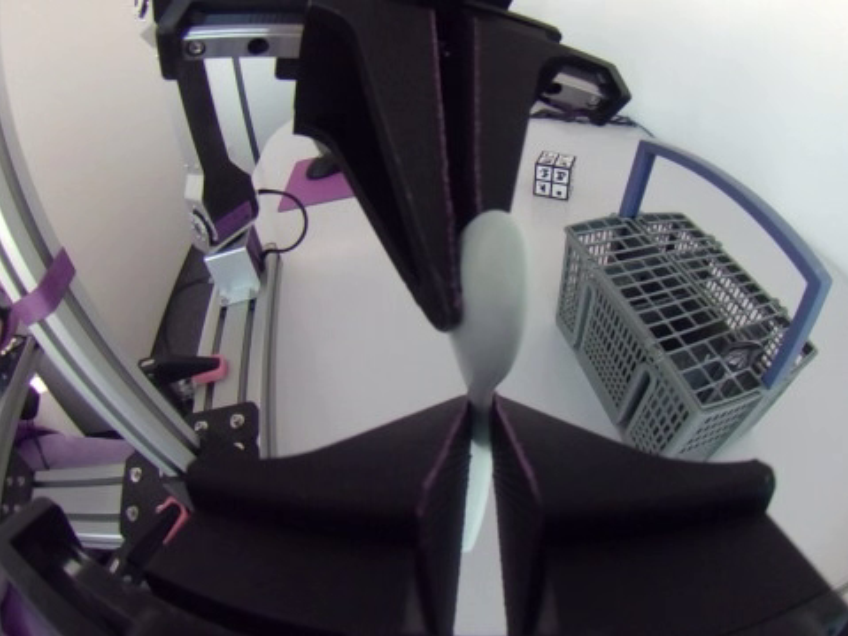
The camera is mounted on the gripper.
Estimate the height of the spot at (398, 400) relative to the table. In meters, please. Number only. 0.000
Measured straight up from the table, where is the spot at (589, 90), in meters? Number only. 0.286
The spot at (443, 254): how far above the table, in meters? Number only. 0.273
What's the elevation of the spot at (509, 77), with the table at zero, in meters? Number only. 0.299
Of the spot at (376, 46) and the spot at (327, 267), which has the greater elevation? spot at (376, 46)
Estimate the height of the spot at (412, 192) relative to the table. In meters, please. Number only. 0.283
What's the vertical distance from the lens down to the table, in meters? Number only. 0.319
